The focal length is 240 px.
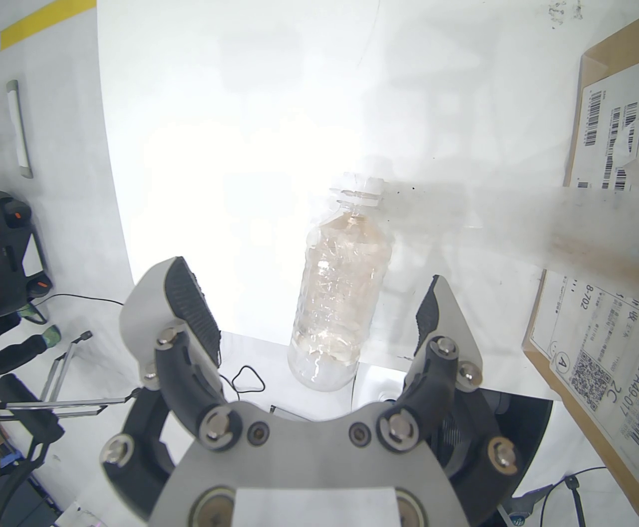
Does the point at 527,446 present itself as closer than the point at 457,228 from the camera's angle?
No

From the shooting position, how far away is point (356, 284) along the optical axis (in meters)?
0.181

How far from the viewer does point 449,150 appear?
17.7 cm

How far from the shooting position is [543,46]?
139 millimetres

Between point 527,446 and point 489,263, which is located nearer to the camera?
point 489,263

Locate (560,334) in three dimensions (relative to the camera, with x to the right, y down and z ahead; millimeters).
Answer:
(181, 49, 159)

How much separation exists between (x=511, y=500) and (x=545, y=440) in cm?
24.0

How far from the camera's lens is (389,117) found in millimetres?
180

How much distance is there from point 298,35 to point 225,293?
0.253 m

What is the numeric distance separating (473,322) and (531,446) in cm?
64.3

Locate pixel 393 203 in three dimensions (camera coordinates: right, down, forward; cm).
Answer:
(7.0, -5.3, 20.1)

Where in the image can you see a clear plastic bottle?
(341,299)

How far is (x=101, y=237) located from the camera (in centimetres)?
113.0

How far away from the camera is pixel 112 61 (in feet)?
0.721

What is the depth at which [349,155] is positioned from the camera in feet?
0.646

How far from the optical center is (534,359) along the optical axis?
7.46 inches

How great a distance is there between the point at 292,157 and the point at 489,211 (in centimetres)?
16.9

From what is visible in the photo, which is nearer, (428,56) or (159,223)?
(428,56)
